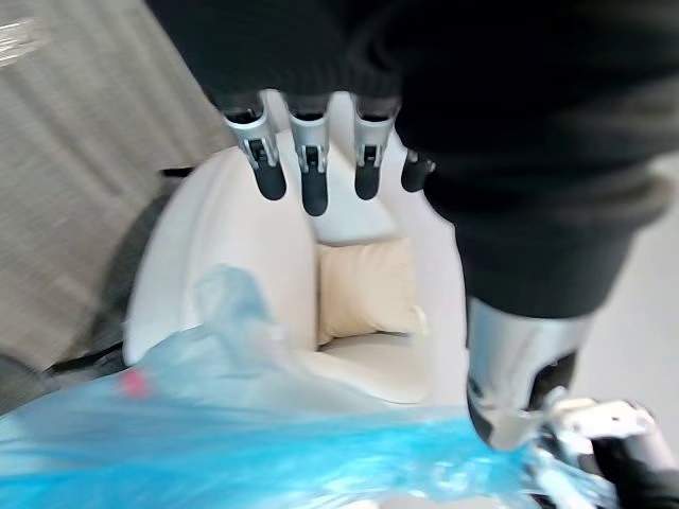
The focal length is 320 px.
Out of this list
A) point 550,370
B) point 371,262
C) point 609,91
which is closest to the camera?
point 609,91

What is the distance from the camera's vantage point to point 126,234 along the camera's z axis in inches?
33.95

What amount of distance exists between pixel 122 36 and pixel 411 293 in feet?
3.841

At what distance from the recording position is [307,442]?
15.9 cm

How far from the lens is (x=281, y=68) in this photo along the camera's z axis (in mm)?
65

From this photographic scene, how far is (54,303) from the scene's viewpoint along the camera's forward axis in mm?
665

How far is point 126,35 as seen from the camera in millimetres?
953

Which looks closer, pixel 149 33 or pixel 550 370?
pixel 550 370

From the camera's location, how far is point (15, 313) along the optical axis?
0.593m

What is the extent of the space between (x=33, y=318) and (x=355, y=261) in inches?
30.20

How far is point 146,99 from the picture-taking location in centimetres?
100.5

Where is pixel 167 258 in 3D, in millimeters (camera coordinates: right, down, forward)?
(-358, -9, 621)

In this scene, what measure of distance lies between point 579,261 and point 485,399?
40 mm

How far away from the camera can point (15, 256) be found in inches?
24.00

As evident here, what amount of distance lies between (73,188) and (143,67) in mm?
519

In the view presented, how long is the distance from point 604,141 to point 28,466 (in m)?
0.248

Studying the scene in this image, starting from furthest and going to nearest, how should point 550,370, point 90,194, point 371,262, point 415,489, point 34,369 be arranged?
point 371,262 → point 90,194 → point 34,369 → point 415,489 → point 550,370

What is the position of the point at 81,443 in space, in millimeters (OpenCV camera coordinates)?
(-142, 95, 165)

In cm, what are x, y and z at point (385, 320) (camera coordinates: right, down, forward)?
(10.5, 17.6, 97.3)

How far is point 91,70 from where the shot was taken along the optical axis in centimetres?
82.8

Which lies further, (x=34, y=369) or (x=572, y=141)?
(x=34, y=369)

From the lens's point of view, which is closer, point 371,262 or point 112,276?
point 112,276

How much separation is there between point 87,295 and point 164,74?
2.660 ft
